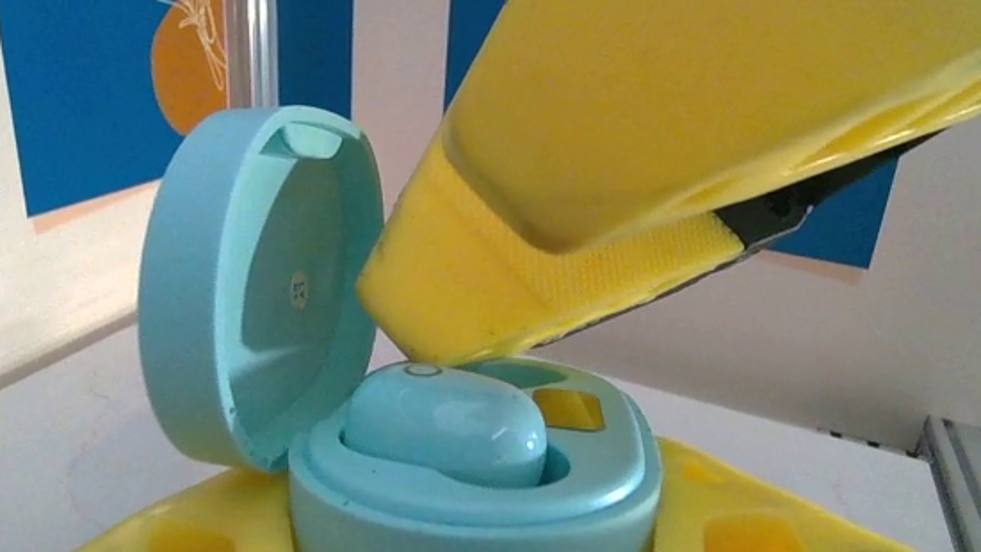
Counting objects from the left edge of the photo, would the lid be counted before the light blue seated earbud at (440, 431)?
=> yes
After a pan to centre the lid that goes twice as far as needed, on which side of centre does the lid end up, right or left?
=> right
